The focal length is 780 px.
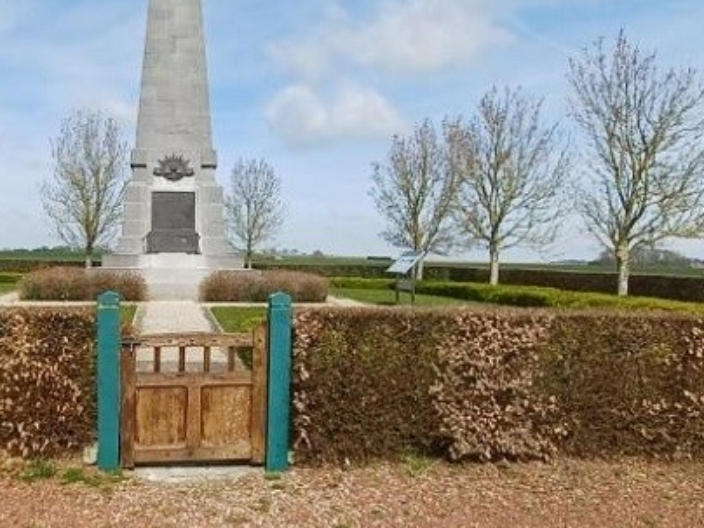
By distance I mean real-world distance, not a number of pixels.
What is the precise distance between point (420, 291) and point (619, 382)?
23292mm

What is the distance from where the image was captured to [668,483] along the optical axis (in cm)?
774

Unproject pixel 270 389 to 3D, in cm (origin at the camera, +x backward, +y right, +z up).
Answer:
(-718, -79, -113)

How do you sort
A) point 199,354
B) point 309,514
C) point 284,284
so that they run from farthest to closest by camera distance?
point 284,284
point 199,354
point 309,514

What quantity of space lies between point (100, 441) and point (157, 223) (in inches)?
647

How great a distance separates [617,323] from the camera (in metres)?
8.26

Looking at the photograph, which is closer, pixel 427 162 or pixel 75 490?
pixel 75 490

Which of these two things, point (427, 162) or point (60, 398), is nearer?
point (60, 398)

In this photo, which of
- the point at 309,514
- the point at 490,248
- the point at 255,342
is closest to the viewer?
the point at 309,514

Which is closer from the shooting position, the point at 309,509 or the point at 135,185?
the point at 309,509

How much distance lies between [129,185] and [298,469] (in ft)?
57.8

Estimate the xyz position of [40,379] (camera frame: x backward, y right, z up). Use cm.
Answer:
(-684, -287, -107)

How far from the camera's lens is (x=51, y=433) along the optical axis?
6894 millimetres

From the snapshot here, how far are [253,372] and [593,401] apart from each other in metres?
3.25

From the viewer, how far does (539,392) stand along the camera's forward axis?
7978 millimetres

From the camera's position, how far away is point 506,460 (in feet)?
25.9

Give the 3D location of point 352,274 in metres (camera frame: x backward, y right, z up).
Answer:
(-33.90, -0.24, -0.38)

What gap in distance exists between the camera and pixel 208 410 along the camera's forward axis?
7.21 metres

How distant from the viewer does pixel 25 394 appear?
269 inches

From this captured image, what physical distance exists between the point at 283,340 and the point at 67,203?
2986cm

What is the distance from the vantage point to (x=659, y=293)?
29246 mm

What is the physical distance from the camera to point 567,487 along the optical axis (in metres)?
7.38

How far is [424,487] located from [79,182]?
99.7 feet
